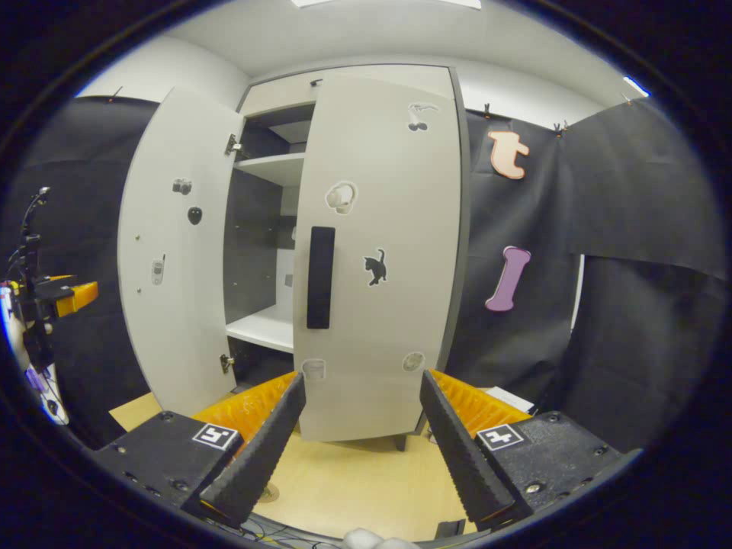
Question: Which is farther out, point column 370, row 356 or point column 257, row 400?
Answer: point column 370, row 356

Question: Which is farther out, point column 461, row 322 or point column 343, row 425?
Answer: point column 461, row 322

Question: Which is farther out, point column 203, row 212 or point column 158, row 260?
Answer: point column 203, row 212

Question: distance camera point column 399, row 373
[centimetres] Digits only.
Answer: 41

